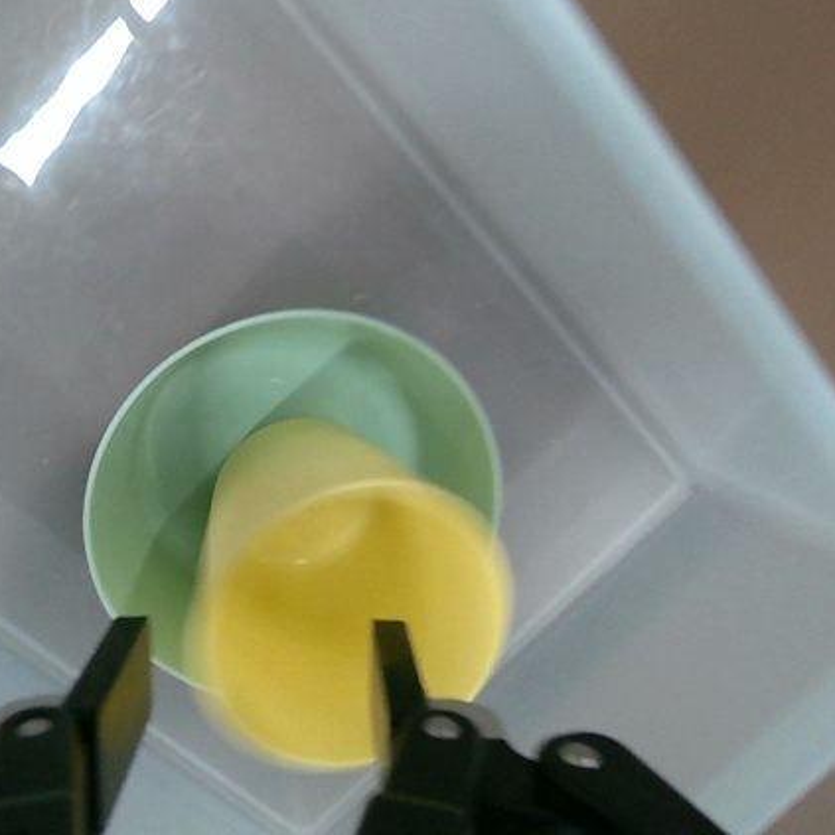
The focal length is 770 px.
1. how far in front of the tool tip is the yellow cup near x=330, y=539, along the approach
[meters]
0.096 meters.
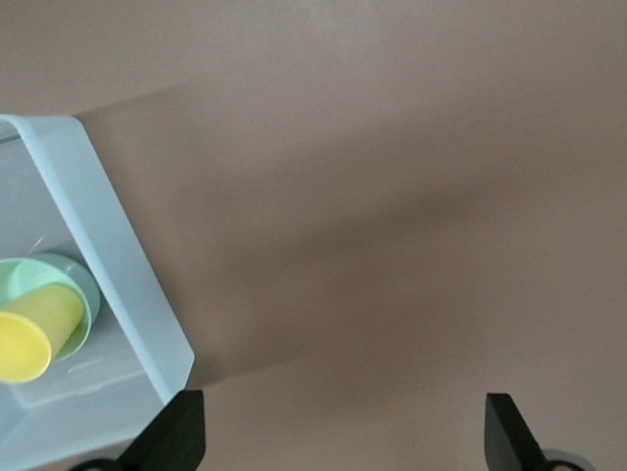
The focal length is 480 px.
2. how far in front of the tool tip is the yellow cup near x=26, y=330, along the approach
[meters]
0.261 meters.
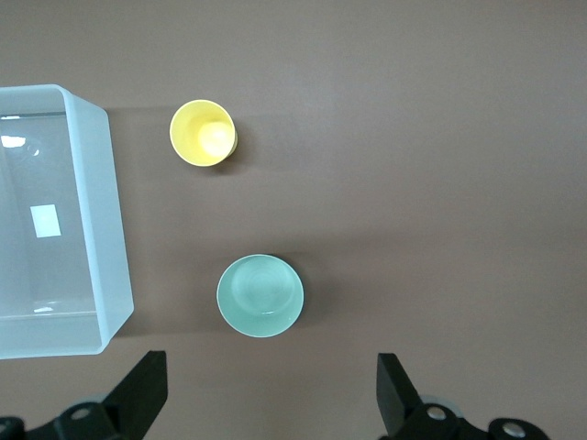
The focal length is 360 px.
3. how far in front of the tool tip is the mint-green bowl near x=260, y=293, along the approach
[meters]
0.370 meters.
